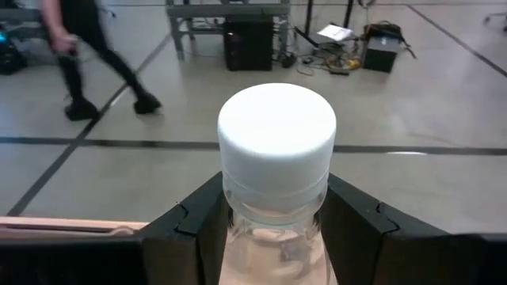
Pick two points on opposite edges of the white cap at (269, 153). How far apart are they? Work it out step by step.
Real span ≈ 2.9 cm
Endpoints: (221, 153), (331, 153)
Span in the image = 331 - 221 = 110 px
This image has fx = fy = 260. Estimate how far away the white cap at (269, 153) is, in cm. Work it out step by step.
Distance = focal length × real span / span in the image = 260 × 2.9 / 110 = 6.9 cm
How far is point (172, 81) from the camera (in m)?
2.579
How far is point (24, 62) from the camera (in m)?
2.819
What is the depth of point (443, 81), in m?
2.525
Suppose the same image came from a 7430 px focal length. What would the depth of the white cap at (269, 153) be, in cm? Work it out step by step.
Distance = focal length × real span / span in the image = 7430 × 2.9 / 110 = 195.9 cm
